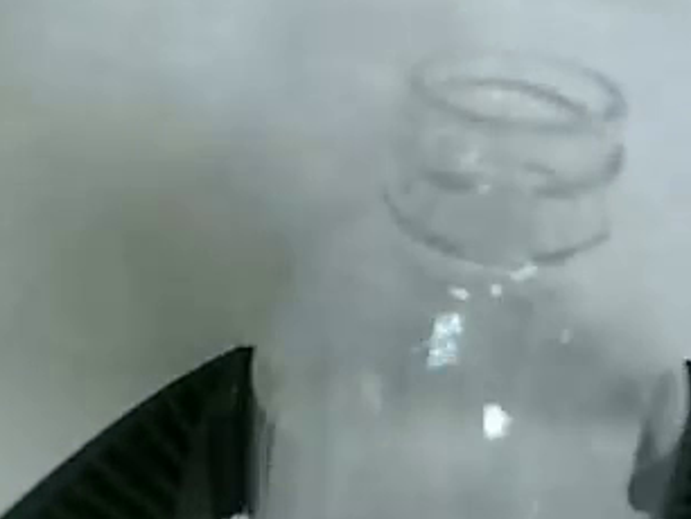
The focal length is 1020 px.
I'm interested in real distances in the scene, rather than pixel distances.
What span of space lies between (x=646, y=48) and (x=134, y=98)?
53mm

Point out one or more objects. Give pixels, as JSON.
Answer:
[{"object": "clear bottle", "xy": [497, 472]}]

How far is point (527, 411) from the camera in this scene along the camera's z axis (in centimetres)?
11.7

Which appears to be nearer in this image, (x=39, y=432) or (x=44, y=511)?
(x=44, y=511)

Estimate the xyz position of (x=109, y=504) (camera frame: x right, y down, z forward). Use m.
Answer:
(-0.024, 0.025, 0.102)

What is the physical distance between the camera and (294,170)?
0.111m

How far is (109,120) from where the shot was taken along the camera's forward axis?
11.1cm

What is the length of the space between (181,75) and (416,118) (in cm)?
2.5

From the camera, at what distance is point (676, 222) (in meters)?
0.111

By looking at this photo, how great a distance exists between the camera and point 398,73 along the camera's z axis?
0.105m

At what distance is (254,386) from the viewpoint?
0.121m

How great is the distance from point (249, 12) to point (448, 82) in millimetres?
22

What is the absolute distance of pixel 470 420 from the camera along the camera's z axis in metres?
0.117

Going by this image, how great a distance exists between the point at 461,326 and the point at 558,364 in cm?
1.2

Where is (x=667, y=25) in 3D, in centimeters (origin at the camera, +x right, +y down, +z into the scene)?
(3.2, -2.3, 10.1)

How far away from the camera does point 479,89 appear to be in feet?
0.347
